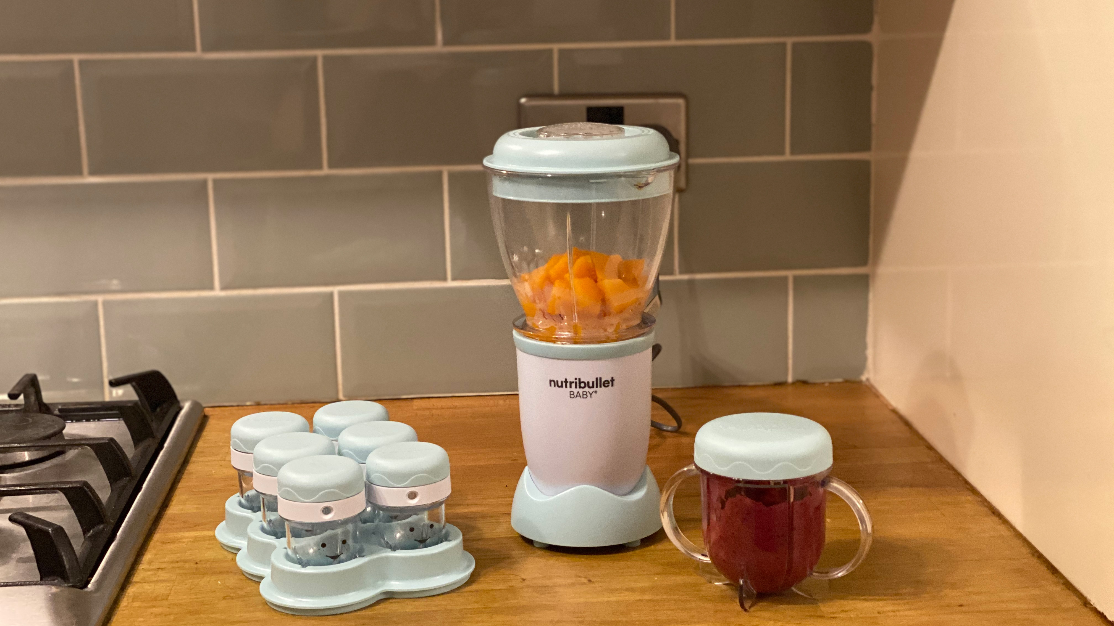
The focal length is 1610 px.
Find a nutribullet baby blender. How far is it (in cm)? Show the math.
Location: (584, 320)
Edges: (580, 122), (587, 544)
Size in pixels = √((587 - 580)² + (544 - 122)²) = 422 px
Physical size ≈ 30.8 cm
Depth = focal length × physical size / size in pixels = 1610 × 30.8 / 422 = 117.5 cm
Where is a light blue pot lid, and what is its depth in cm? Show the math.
Location: (763, 447)
Edges: (694, 446), (831, 448)
Size in pixels = √((831 - 694)² + (448 - 446)²) = 137 px
Physical size ≈ 9.0 cm
Depth = focal length × physical size / size in pixels = 1610 × 9.0 / 137 = 105.8 cm
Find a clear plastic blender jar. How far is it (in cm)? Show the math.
Location: (582, 225)
Edges: (579, 122), (584, 341)
Size in pixels = √((584 - 579)² + (341 - 122)²) = 219 px
Physical size ≈ 16.0 cm
Depth = focal length × physical size / size in pixels = 1610 × 16.0 / 219 = 117.6 cm
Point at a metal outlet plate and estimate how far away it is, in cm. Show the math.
Location: (616, 111)
Edges: (518, 100), (687, 127)
Size in pixels = √((687 - 518)² + (127 - 100)²) = 171 px
Physical size ≈ 15.8 cm
Depth = focal length × physical size / size in pixels = 1610 × 15.8 / 171 = 148.8 cm
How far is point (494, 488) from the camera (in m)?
1.30
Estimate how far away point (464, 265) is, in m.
1.51
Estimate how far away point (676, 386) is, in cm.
155.5
